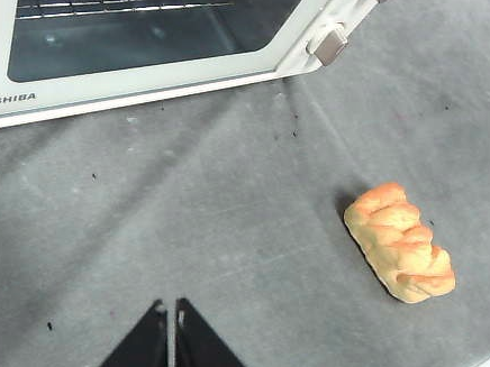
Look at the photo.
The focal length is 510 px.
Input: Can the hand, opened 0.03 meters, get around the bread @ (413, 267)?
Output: no
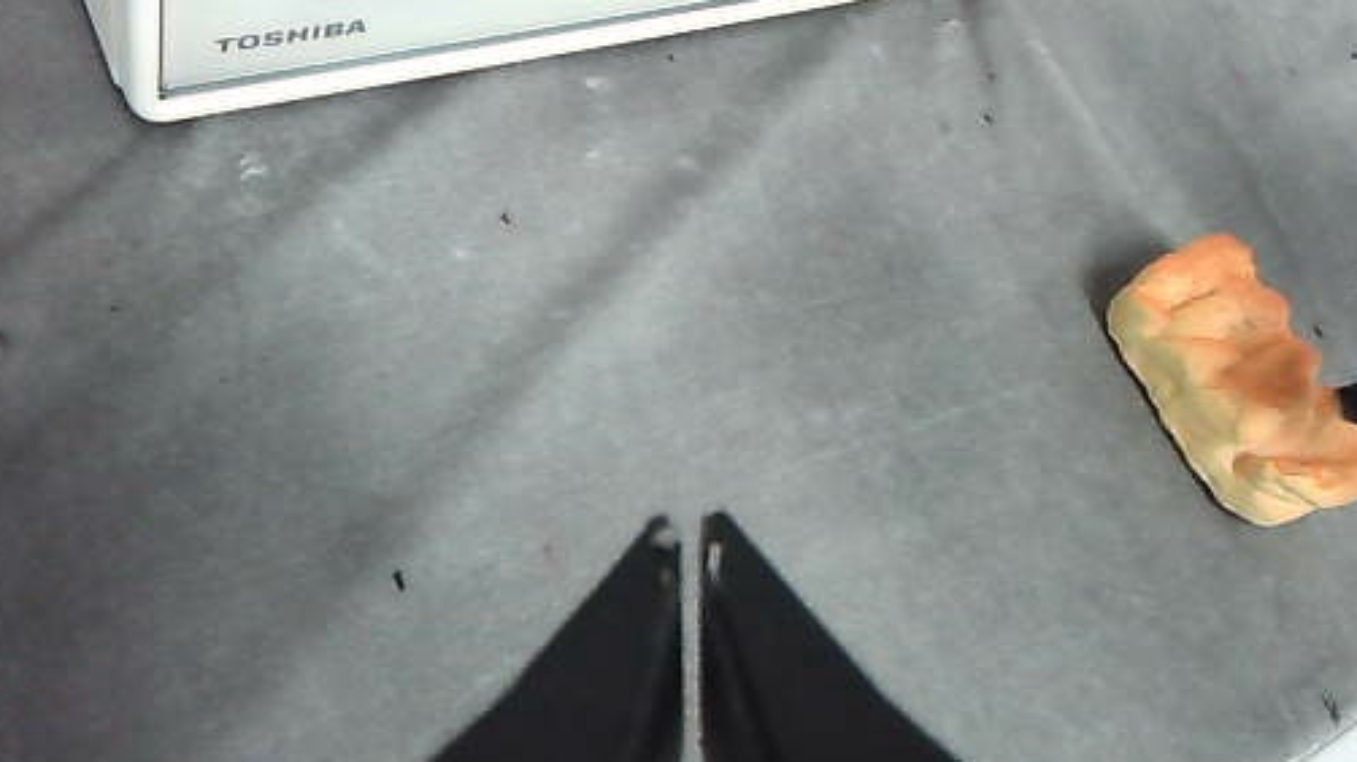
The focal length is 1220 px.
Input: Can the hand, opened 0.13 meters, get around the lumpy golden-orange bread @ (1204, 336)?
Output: yes
